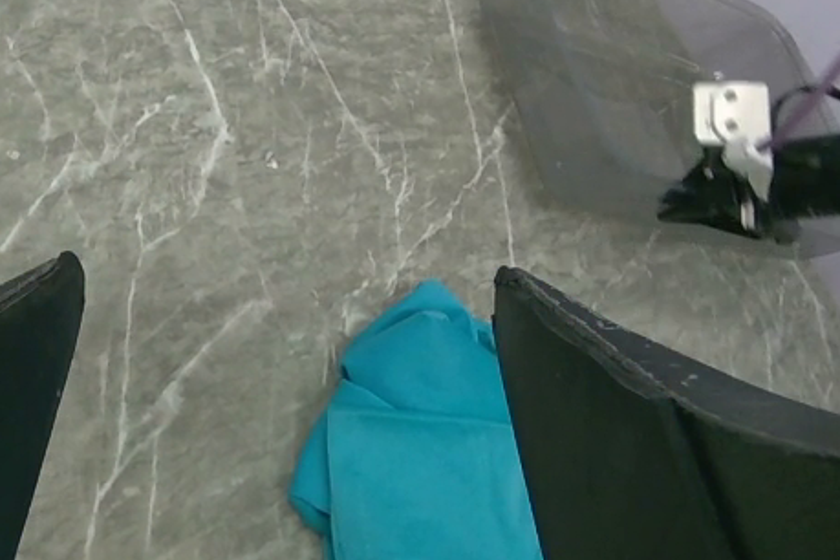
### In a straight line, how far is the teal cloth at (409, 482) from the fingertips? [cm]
27.9 cm.

